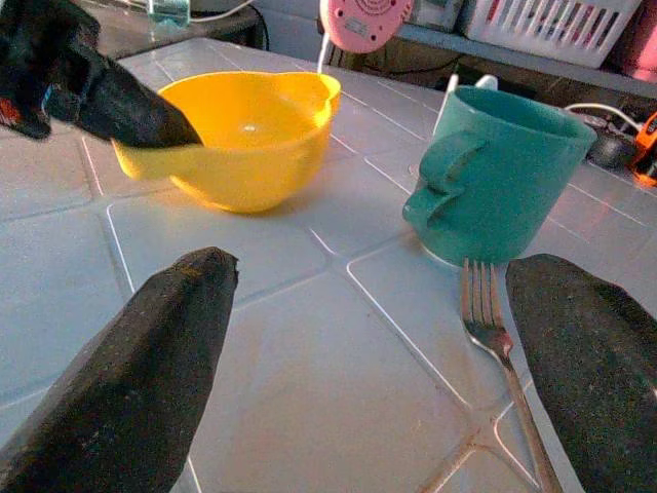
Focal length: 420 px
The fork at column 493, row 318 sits 215 millimetres from the camera.
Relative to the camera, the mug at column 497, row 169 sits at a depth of 207 millimetres.
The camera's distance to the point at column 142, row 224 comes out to 229 millimetres.
